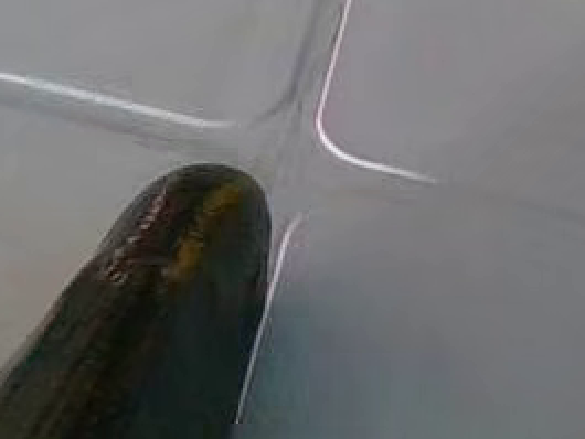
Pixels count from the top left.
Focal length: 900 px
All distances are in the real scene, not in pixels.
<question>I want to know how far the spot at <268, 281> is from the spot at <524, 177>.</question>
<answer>About 3.7 cm</answer>
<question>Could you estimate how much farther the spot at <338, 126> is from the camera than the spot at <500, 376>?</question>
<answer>About 2.7 cm</answer>
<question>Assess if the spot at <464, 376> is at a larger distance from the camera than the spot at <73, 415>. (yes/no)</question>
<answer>Yes</answer>
